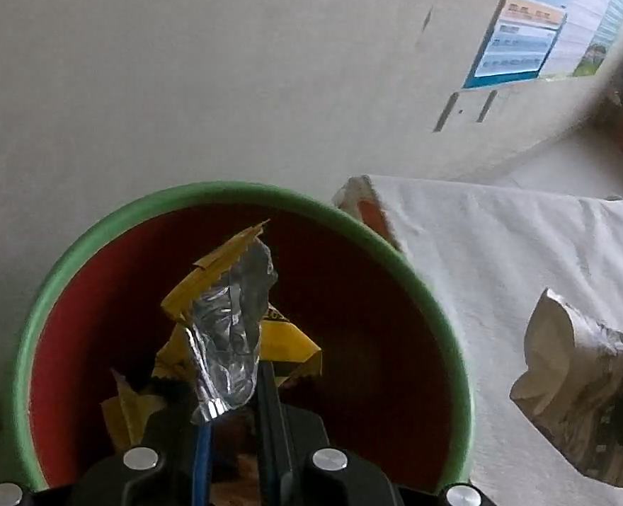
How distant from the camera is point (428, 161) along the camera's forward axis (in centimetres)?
81.8

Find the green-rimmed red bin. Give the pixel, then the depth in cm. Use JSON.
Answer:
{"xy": [454, 361], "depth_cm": 22.7}

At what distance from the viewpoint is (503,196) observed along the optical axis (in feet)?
1.322

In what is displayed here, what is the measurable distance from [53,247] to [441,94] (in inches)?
23.48

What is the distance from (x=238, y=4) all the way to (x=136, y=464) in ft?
1.120

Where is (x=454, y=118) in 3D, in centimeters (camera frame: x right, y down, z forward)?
(27.0, -24.5, 74.9)

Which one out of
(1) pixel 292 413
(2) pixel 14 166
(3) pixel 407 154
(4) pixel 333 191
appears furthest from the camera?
(3) pixel 407 154

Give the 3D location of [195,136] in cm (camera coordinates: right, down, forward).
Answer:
(-10.6, -11.1, 39.0)

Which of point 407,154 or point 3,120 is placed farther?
point 407,154

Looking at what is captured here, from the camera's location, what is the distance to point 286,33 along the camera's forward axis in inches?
14.39

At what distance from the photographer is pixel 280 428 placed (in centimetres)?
8.6

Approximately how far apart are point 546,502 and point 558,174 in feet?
4.992

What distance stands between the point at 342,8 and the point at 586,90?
4.957 ft

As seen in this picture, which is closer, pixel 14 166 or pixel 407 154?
pixel 14 166

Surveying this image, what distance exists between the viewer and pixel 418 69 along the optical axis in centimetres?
55.4

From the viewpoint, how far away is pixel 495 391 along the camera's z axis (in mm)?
262

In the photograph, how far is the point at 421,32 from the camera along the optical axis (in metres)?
0.494

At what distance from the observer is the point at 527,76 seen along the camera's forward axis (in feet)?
2.803
